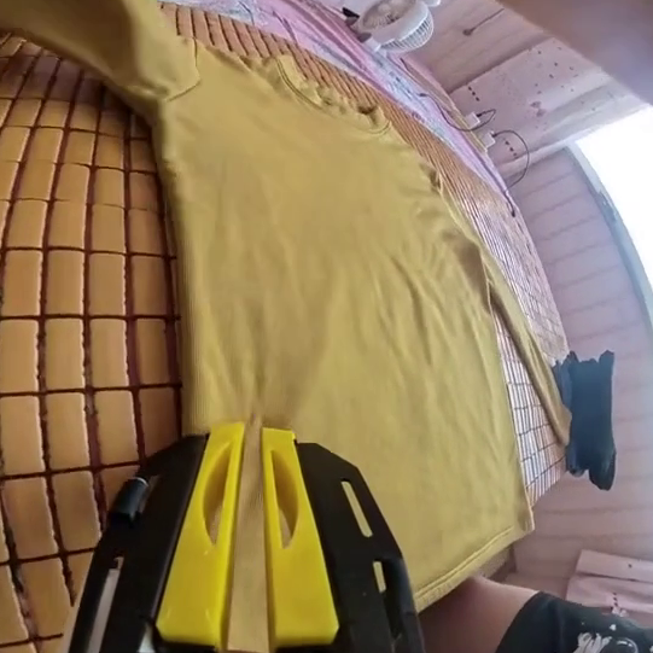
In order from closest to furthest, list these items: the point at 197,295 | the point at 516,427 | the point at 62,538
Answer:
the point at 62,538
the point at 197,295
the point at 516,427

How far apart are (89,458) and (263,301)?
157 millimetres

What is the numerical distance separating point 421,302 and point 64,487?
1.265 feet

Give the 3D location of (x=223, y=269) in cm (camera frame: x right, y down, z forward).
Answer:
(-6.9, -4.2, 23.3)

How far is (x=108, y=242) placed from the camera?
0.19 m

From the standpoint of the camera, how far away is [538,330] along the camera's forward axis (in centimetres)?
85.2

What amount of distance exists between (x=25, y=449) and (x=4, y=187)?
0.17m

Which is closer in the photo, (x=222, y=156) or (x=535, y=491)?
(x=222, y=156)

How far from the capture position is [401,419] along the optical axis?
11.90 inches

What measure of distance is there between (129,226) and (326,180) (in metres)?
0.23

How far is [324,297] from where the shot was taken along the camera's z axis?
0.29m

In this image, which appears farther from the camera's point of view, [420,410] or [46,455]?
[420,410]

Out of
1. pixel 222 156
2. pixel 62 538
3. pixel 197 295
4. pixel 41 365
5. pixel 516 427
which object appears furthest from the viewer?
pixel 516 427

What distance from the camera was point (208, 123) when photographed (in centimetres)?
29.3

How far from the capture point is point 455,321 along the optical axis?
1.466ft

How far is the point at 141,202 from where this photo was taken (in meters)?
0.22

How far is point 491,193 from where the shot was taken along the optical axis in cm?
108.6

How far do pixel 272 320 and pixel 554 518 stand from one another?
6.933ft

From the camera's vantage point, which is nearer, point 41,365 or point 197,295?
point 41,365

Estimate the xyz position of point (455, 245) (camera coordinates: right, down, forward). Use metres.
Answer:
(0.208, -0.136, 0.544)

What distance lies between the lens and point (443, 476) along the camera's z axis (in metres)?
0.32

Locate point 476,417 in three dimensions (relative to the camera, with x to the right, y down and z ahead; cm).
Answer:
(19.2, 10.2, 40.5)

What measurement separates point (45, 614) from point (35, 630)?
0.01 meters
